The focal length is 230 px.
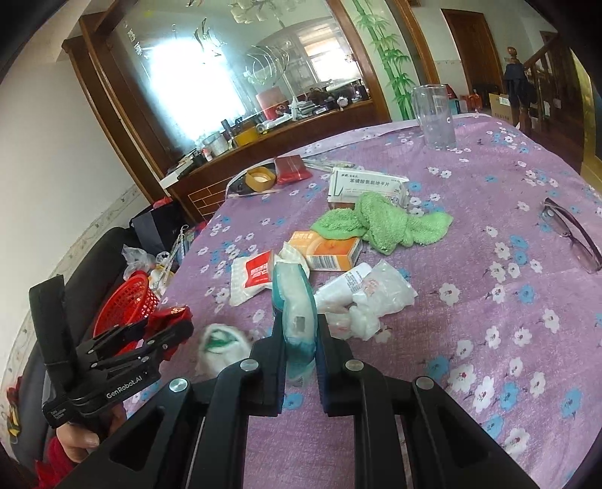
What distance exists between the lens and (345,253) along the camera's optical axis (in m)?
0.255

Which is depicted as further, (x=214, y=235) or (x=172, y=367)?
(x=214, y=235)

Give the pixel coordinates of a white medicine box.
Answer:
(367, 186)

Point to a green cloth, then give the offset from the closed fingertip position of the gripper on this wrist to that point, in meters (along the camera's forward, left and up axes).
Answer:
(380, 222), offset (0.101, -0.086, 0.076)

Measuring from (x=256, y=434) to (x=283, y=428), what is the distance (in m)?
0.028

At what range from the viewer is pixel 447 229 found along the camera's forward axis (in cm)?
23.6

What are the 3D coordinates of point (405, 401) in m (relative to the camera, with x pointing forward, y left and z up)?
(0.062, -0.037, -0.049)

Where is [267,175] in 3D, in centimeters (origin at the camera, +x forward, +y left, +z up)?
(56.2, 7.6, 21.5)

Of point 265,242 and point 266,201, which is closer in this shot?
point 265,242

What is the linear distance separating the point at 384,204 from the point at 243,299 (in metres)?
0.217

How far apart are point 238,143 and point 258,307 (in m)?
0.858

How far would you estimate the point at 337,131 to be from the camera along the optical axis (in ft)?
2.561

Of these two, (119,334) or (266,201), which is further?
(266,201)

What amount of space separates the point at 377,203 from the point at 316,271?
0.370ft

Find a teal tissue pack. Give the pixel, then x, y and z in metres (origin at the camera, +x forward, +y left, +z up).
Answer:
(295, 304), at (0.113, 0.001, -0.023)

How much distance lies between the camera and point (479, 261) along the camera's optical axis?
19.4 cm

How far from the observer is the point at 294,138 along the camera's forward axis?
82.8cm

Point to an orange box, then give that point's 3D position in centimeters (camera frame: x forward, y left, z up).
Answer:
[325, 250], at (27.5, -3.4, 1.1)

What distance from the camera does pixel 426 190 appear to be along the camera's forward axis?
0.321 meters

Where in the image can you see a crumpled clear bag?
(380, 293)

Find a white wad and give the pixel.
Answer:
(218, 346)

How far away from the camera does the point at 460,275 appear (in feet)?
0.645

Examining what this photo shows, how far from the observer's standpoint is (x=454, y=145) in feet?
1.257
